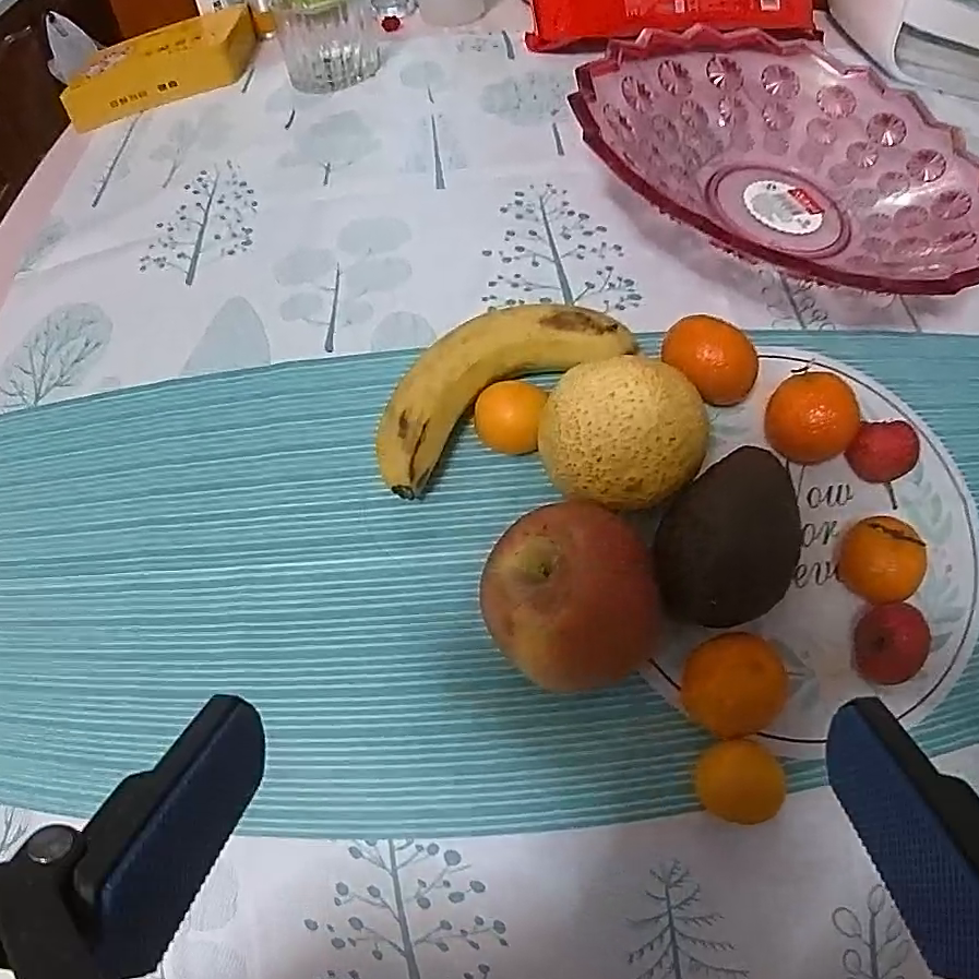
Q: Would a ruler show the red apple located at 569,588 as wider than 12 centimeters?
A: no
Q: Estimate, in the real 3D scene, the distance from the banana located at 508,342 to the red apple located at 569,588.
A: 12.9 centimeters
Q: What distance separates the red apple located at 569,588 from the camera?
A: 22.2 centimeters
